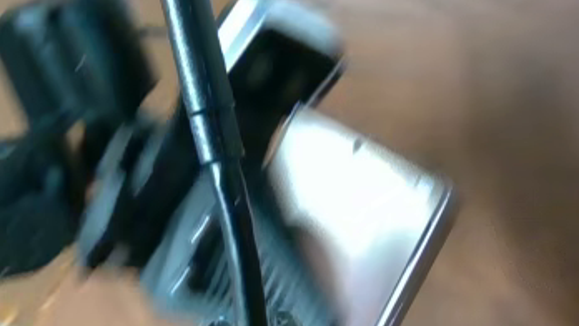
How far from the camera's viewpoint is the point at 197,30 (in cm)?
9.0

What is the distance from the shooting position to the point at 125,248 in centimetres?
20.9

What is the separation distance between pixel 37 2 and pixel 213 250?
0.148m

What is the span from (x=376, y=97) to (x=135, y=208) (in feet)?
1.185

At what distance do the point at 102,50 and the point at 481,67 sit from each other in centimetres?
31.0

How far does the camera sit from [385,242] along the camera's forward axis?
6.25 inches

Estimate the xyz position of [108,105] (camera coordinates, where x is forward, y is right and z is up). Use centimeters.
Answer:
(25.5, -8.8, 2.8)

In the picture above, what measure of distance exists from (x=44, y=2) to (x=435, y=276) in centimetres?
28.8

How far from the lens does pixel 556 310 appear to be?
300 mm

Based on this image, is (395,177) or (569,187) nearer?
(395,177)

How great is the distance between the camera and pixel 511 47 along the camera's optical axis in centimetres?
43.0

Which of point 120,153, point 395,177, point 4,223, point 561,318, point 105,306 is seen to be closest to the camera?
point 395,177

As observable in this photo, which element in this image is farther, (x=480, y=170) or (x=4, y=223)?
(x=480, y=170)

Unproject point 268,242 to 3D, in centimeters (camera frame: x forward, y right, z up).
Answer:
(17.9, -0.7, -2.6)

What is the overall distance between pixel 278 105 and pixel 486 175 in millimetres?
216

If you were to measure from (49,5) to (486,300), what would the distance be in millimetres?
289

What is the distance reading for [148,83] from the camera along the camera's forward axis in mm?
270

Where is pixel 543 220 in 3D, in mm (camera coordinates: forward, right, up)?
(333, 149, -34)

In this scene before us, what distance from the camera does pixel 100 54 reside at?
0.803 feet

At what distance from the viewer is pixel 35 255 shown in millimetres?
264

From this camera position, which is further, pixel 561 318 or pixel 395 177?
pixel 561 318

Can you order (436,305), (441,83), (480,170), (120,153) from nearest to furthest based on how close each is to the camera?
(120,153) → (436,305) → (480,170) → (441,83)

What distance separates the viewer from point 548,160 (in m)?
0.353
